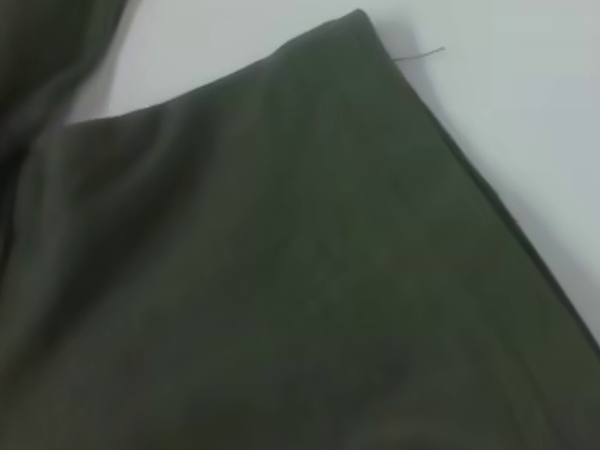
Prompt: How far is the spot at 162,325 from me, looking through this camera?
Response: Somewhere near 0.23 metres.

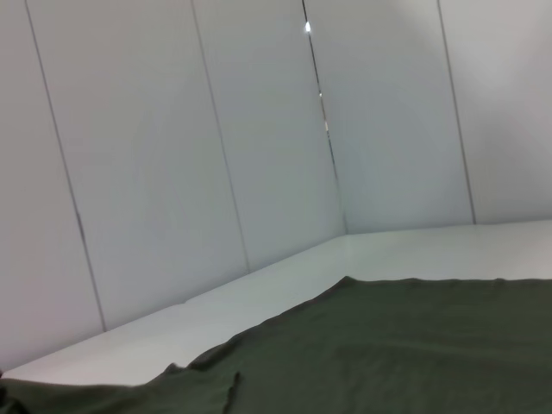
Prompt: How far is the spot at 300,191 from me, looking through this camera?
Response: Somewhere near 1.42 metres.

